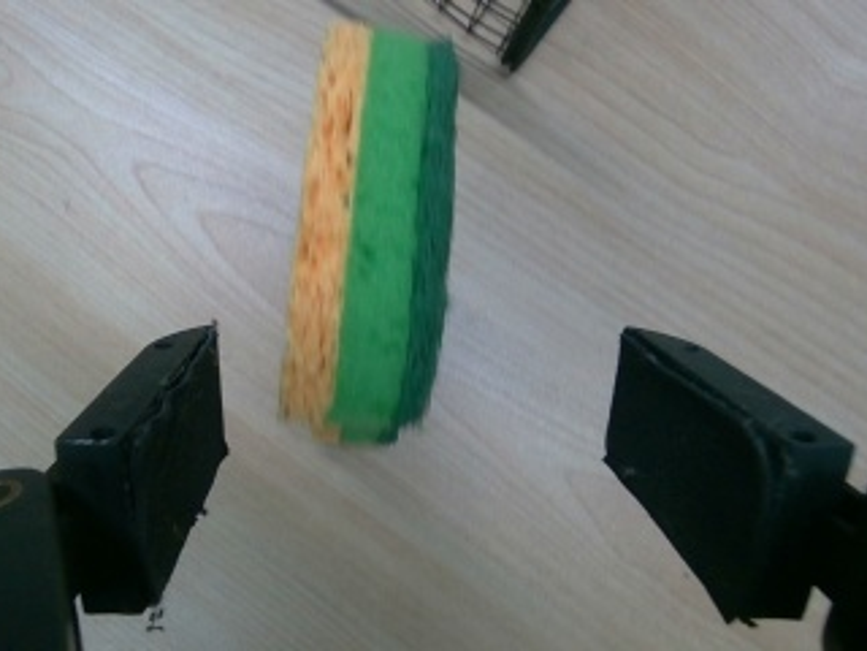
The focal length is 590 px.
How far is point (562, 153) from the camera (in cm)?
20.7
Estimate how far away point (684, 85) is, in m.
0.213
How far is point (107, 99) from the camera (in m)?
0.201
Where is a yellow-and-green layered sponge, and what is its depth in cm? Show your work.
Pixel: (375, 221)
Opposite edges: (300, 228), (448, 244)
Size in pixels = sqrt((448 - 300)^2 + (244 - 228)^2) = 149 px
Actual size: about 2.7 cm
Distance from the camera = focal length * actual size / size in pixels = 590 * 2.7 / 149 = 10.7 cm
